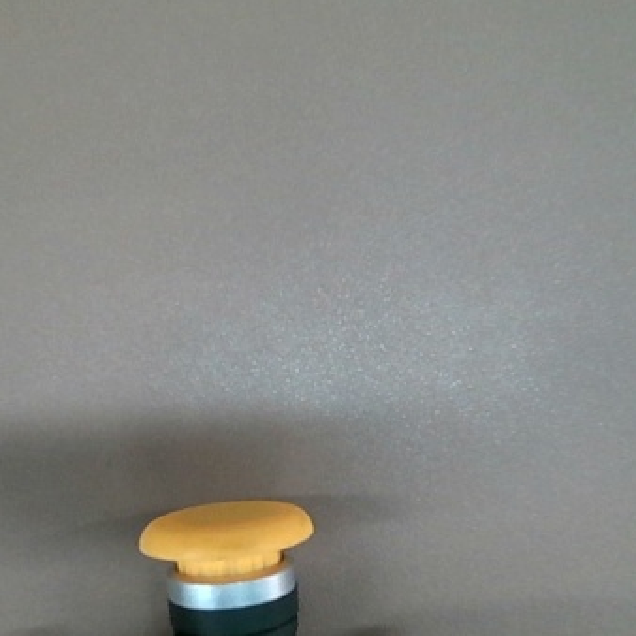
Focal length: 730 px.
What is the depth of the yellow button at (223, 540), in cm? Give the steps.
True span ≈ 3.8 cm
Endpoints: (140, 540), (303, 540)
Span in the image = 303 − 140 = 163 px
Depth = focal length × true span / span in the image = 730 × 3.8 / 163 = 17.0 cm
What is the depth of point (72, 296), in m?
0.18
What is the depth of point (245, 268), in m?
0.18
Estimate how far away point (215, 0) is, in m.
0.18
